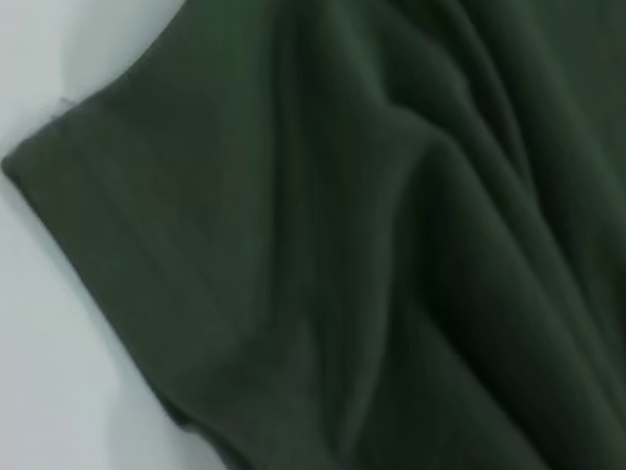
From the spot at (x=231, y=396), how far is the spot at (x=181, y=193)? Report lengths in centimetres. 4.3 cm.
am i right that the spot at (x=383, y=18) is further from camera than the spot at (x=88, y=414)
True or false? True.
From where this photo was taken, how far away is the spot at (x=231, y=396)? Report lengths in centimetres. 20.3 cm.
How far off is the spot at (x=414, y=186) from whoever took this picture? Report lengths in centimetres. 22.8 cm.
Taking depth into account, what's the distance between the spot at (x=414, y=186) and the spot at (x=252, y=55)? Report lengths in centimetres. 4.5 cm.
